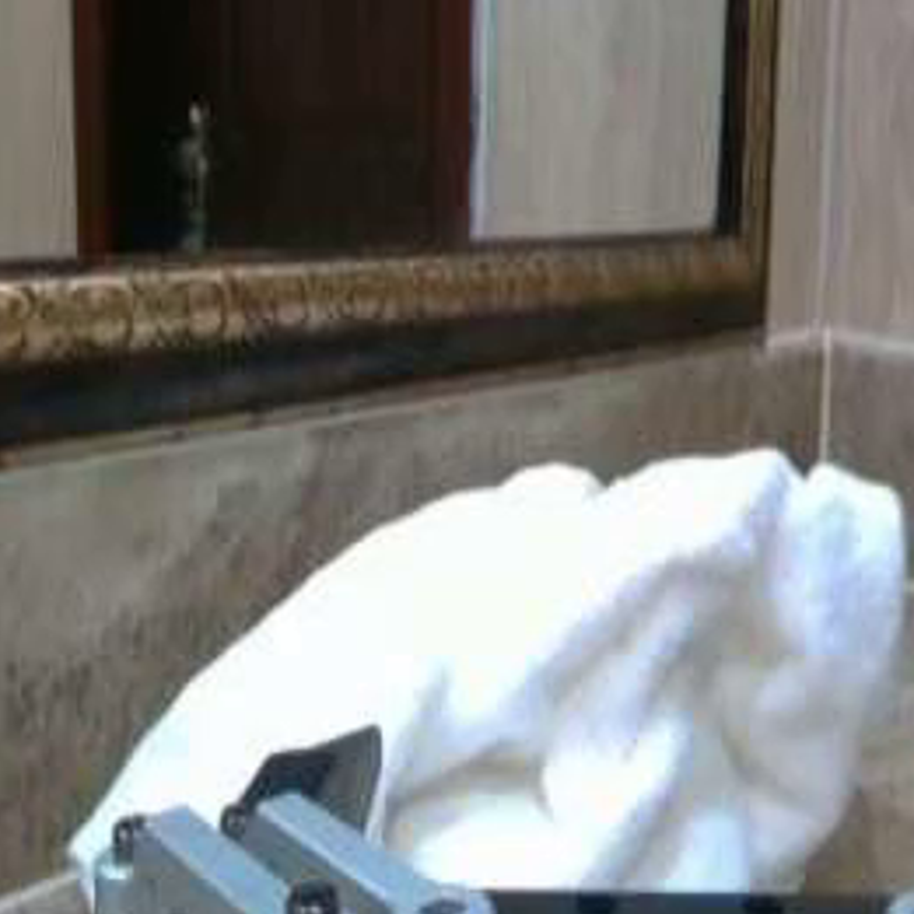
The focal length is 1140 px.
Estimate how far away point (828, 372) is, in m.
0.777
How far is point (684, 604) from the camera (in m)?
0.387
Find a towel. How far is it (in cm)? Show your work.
Pixel: (625, 688)
Edge pixels: (206, 666), (889, 673)
Size in pixels = sqrt((889 - 206)**2 + (673 - 666)**2) = 683 px
Actual size ~ 23.6 cm
Distance from the camera = focal length * actual size / size in pixels = 1140 * 23.6 / 683 = 39.4 cm
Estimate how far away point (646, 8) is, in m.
0.882
